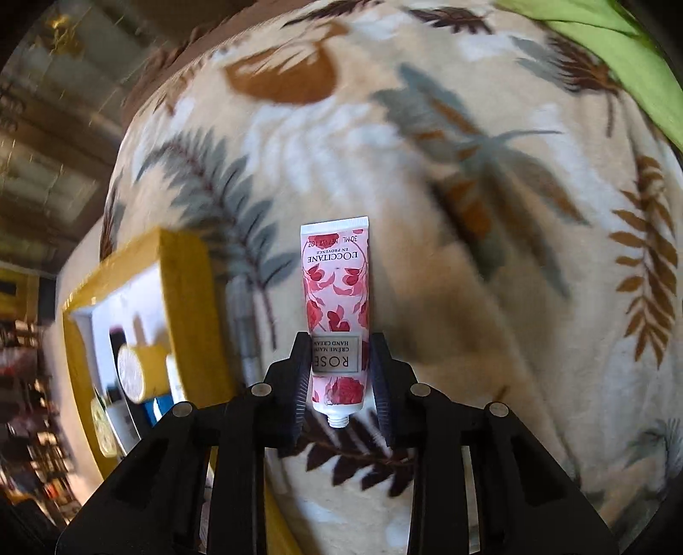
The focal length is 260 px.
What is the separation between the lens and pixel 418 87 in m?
0.133

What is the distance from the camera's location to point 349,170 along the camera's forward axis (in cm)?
13.8

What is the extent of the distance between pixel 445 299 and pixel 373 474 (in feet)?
0.341

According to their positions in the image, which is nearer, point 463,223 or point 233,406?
point 233,406

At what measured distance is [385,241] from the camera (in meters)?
0.127

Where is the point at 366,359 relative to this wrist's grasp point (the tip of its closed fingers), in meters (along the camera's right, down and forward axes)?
(0.012, 0.001, -0.011)

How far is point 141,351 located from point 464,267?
0.198 metres

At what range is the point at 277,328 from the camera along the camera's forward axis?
14.2 centimetres

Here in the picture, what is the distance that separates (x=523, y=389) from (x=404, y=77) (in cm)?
20.0

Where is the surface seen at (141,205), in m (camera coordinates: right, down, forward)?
(-0.178, -0.066, 0.181)

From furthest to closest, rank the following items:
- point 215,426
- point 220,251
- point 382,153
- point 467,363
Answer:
point 220,251, point 382,153, point 467,363, point 215,426

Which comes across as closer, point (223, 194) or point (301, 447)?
point (301, 447)

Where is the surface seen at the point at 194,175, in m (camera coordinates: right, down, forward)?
(-0.106, -0.076, 0.161)

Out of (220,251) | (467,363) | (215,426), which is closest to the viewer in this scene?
(215,426)

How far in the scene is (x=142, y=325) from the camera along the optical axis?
0.547 feet

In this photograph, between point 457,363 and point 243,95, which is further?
point 243,95

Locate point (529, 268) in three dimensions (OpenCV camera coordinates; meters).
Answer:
(0.098, -0.005, 0.110)

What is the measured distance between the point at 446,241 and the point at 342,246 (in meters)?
0.050

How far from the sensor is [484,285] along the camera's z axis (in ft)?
0.367

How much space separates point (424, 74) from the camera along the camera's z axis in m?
0.132

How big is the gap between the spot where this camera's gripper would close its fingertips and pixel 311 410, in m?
0.039

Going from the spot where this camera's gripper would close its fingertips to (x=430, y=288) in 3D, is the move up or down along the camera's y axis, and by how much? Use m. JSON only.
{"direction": "up", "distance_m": 0.032}

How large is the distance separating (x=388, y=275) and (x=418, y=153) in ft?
0.224

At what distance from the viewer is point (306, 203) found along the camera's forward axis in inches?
5.63

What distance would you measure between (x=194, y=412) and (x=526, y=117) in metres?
0.231

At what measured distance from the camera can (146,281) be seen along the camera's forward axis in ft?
0.554

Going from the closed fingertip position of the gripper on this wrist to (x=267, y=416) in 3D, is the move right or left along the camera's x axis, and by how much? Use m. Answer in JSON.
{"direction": "left", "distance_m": 0.023}
